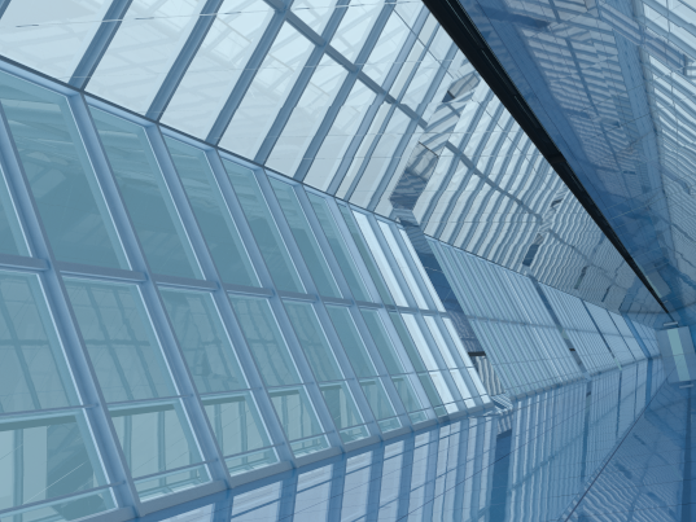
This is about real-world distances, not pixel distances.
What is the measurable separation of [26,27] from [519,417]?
10910mm

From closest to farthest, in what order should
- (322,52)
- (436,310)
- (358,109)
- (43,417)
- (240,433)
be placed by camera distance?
(322,52)
(358,109)
(436,310)
(240,433)
(43,417)

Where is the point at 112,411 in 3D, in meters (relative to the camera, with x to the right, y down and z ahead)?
(-7.21, 4.42, 34.99)

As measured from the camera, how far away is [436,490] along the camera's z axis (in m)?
7.94

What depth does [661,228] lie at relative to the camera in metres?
31.4

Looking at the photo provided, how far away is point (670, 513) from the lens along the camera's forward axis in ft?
16.8

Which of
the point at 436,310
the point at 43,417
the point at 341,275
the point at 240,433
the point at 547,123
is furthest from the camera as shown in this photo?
the point at 43,417

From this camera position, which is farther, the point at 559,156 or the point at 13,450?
the point at 13,450

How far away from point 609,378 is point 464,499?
3264 centimetres

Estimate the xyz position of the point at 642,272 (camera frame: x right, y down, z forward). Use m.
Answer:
(11.99, 0.30, 46.70)

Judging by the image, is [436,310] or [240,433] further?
[240,433]

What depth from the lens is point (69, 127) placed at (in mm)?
40135

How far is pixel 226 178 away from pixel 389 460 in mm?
5672

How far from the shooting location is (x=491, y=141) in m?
15.3

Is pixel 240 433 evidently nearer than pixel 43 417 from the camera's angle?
Yes

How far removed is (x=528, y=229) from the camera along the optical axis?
1101 inches

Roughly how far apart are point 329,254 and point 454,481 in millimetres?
11715

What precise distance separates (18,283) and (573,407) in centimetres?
2502

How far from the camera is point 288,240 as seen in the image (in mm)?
18095

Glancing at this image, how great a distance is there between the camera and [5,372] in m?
38.3

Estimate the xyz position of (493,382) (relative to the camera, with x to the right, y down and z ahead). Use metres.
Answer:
(2.81, 2.25, 22.64)

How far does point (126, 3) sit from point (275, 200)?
30.7 ft

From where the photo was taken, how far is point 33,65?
37.0ft
